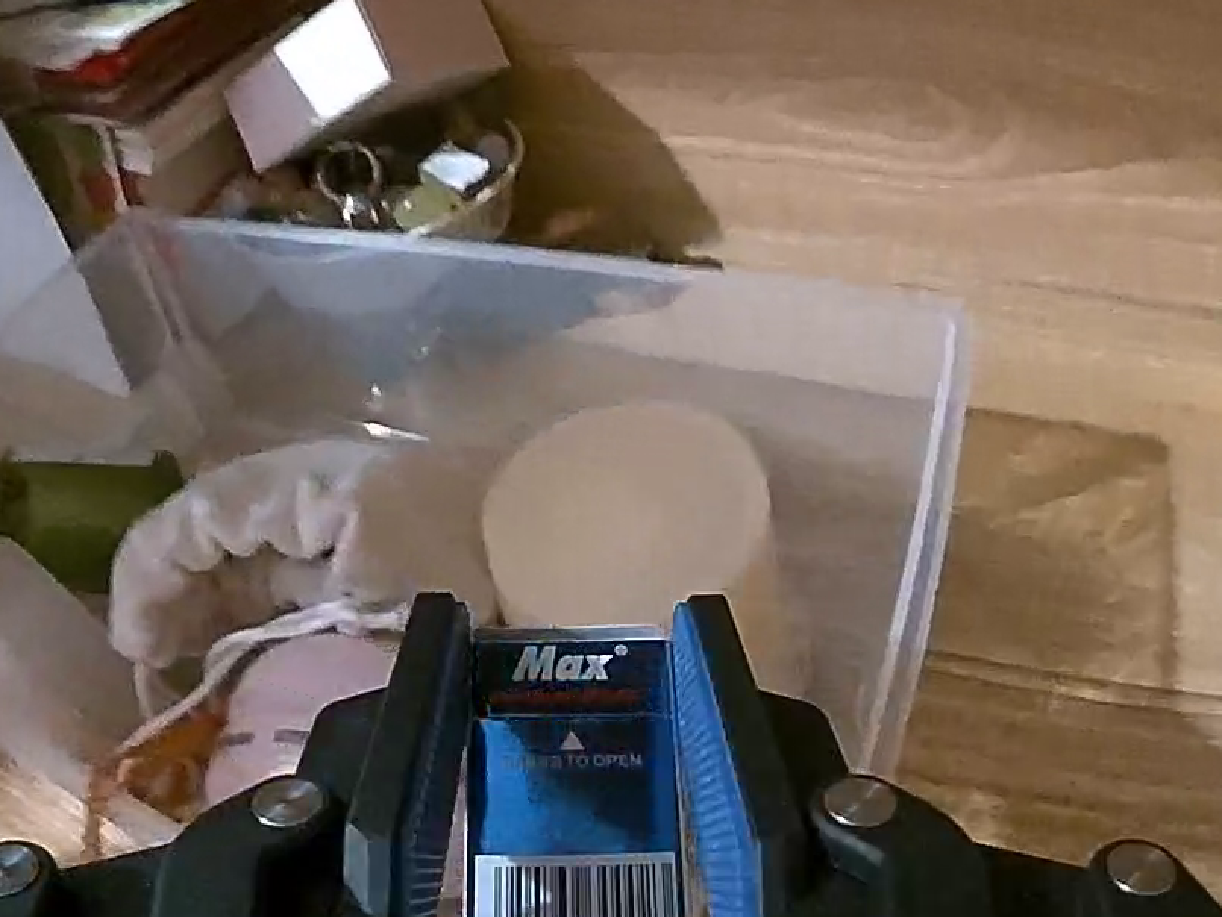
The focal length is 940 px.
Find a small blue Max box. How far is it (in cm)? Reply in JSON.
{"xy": [573, 814], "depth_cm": 10.1}
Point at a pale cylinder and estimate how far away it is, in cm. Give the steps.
Position in the image: (631, 511)
Opposite edges: (485, 492), (775, 551)
Size in the image = √((775 − 485)² + (551 − 492)²) = 296 px
Real size ≈ 5.4 cm
Depth = focal length × real size ÷ size in the image = 940 × 5.4 ÷ 296 = 17.1 cm
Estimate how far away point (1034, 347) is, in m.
0.28
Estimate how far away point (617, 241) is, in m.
0.34
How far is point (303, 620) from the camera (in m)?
0.16
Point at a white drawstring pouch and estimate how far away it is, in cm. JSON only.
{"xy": [244, 541], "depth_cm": 16.2}
